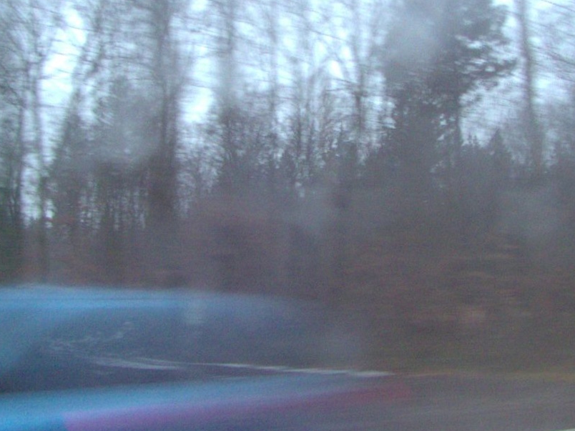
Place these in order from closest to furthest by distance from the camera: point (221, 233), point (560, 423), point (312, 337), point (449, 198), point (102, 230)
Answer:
point (312, 337)
point (560, 423)
point (221, 233)
point (449, 198)
point (102, 230)

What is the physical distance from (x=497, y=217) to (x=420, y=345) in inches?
832

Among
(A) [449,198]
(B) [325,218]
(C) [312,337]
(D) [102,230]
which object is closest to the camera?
(C) [312,337]

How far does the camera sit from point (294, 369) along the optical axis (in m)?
3.38

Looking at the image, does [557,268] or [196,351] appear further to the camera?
[557,268]

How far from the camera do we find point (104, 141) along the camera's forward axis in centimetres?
2393

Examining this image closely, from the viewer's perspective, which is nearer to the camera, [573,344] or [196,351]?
[196,351]

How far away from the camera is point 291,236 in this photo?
38257 mm

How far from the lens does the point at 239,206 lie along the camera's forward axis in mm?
22184

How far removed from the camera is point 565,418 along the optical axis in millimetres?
7537

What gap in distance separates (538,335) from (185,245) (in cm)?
1060

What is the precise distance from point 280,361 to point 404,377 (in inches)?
28.9

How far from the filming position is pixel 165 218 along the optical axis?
24.1m

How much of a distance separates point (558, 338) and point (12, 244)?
1394cm

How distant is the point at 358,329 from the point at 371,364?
19 centimetres

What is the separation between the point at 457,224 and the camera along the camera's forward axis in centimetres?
2497

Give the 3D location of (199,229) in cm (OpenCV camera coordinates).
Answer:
(-275, 45, 2173)

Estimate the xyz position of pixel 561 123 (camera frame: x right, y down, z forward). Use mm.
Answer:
(8794, -2831, 23606)

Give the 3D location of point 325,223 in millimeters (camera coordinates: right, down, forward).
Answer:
(1617, 352, 31540)

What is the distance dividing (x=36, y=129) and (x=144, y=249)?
1691 centimetres

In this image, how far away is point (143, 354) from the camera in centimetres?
309

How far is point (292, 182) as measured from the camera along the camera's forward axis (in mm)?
38496

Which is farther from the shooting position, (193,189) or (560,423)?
(193,189)
